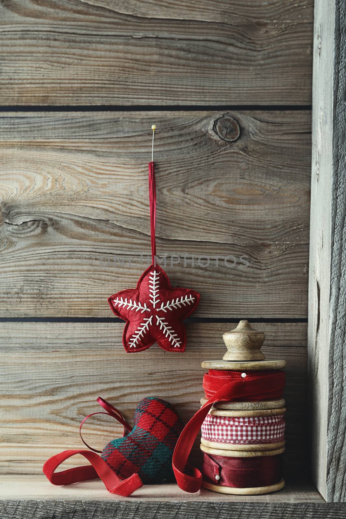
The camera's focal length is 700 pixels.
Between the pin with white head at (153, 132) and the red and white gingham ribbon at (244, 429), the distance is 0.292 m.
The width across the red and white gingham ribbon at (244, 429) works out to 0.023 m.
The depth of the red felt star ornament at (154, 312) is 0.651 m.
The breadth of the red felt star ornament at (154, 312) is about 0.076 m.
